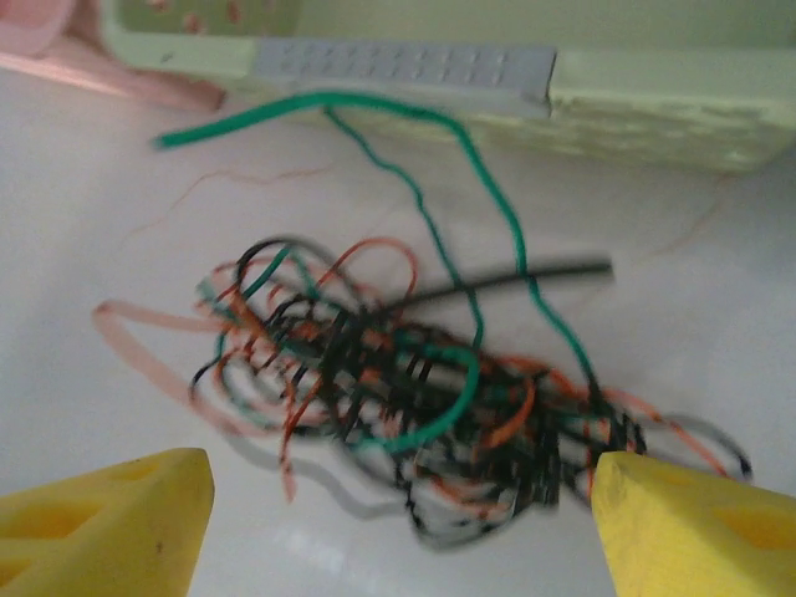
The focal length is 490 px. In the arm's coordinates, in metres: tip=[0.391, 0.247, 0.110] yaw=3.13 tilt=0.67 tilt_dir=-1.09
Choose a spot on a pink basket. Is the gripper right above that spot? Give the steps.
Pink basket: pixel (51, 40)
Where the gripper would land: (471, 428)
Error right in the image ≈ -0.129 m
Error up in the image ≈ 0.128 m
Image right, in the arm's axes = (cos(yaw), sin(yaw)) = (cos(3.13), sin(3.13)) = (-1.000, 0.012)
Image up, in the arm's axes = (-sin(yaw), cos(yaw)) = (-0.012, -1.000)
Move = error right × image right + error up × image up = -0.129 × (-1.000, 0.012) + 0.128 × (-0.012, -1.000) = (0.127, -0.130) m
Target = tip + move = (0.391, 0.247) + (0.127, -0.130) = (0.518, 0.117) m
Distance to move = √(0.127² + (-0.130)²) = 0.182 m
Lined up (within 0.02 m)? 0.182 ≥ 0.02, so no
